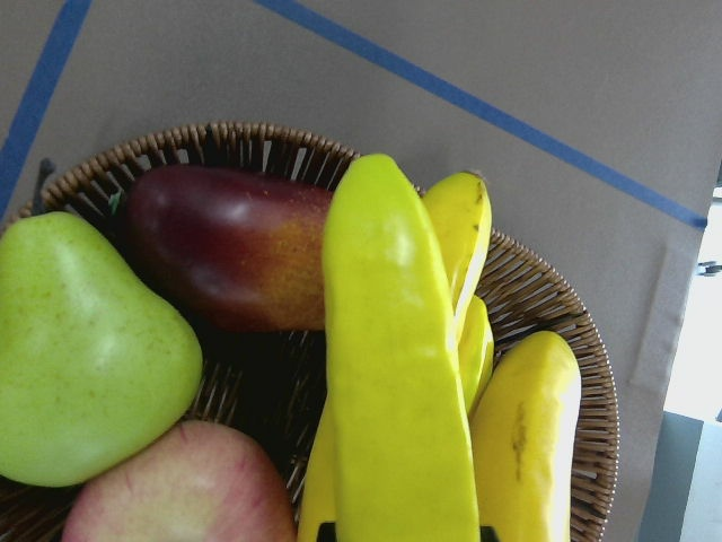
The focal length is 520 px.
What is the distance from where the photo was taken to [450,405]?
0.121 m

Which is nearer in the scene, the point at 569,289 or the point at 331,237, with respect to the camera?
the point at 331,237

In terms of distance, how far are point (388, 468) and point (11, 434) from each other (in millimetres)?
129

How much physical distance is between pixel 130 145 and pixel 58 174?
55 millimetres

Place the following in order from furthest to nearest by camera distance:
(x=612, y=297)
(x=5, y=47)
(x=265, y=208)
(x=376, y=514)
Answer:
(x=612, y=297), (x=5, y=47), (x=265, y=208), (x=376, y=514)

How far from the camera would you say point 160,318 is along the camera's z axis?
0.617 feet

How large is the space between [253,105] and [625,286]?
26.4 centimetres

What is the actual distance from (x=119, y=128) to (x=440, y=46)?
0.603 ft

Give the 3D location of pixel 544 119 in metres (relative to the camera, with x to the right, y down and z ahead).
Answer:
(0.116, -0.095, 0.330)

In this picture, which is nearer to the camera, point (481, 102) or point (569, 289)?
point (569, 289)

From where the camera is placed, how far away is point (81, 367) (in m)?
0.169

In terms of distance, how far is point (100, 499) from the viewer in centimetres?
17.7

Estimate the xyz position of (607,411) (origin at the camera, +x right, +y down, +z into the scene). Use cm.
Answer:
(13.4, 7.7, 28.3)

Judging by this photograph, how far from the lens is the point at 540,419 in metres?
0.220

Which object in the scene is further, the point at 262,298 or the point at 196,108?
the point at 196,108

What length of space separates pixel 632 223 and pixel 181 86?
0.294m

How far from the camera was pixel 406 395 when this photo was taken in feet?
0.393

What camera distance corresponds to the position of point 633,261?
1.153ft

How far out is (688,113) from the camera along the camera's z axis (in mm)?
373

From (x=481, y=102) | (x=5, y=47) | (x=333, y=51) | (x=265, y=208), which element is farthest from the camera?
(x=481, y=102)

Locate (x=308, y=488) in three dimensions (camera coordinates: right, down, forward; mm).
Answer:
(-18, 73, 174)

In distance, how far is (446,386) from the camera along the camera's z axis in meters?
0.122

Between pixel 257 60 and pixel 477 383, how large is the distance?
0.638ft
